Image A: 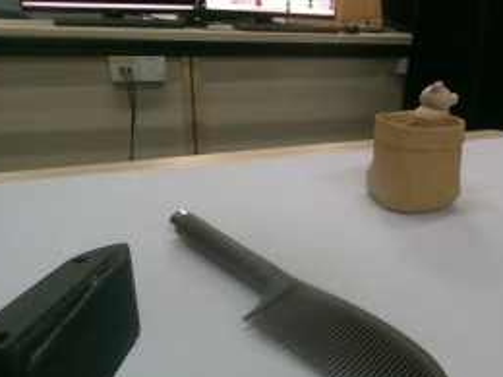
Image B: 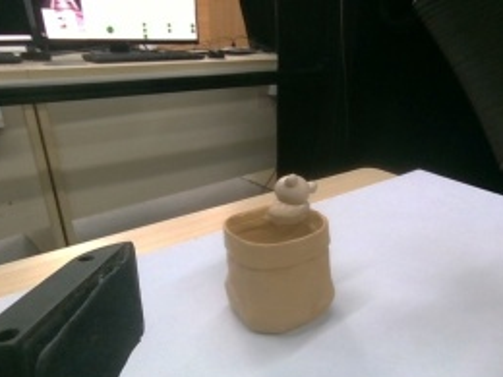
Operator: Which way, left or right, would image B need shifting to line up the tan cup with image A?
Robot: Right.
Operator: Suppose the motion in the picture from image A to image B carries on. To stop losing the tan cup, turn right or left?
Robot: Left.
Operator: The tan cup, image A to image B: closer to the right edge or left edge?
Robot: Left edge.
